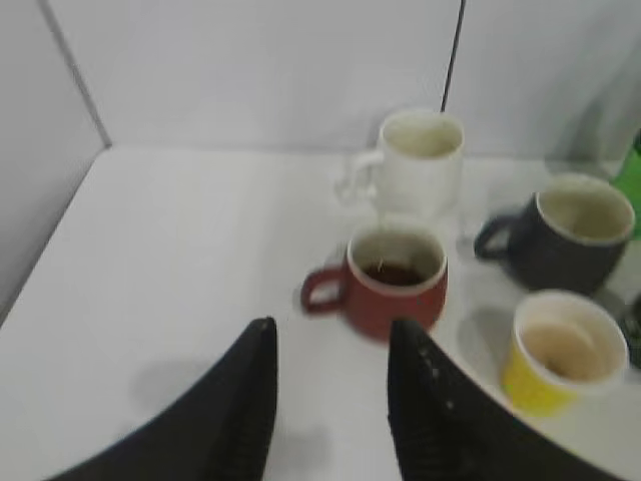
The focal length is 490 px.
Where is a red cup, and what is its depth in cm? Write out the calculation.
Location: (391, 278)
Edge pixels: (360, 330), (399, 223)
Apparent size = √((399 - 360)² + (330 - 223)²) = 114 px
Real size ≈ 9.5 cm
Distance from the camera = focal length × real size / apparent size = 490 × 9.5 / 114 = 40.8 cm
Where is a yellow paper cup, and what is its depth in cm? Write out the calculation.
Location: (568, 353)
Edge pixels: (556, 412), (580, 296)
Apparent size = √((580 - 556)² + (412 - 296)²) = 118 px
Real size ≈ 8.4 cm
Distance from the camera = focal length × real size / apparent size = 490 × 8.4 / 118 = 34.9 cm
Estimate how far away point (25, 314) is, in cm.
44.4
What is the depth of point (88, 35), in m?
0.498
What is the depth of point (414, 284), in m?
0.431
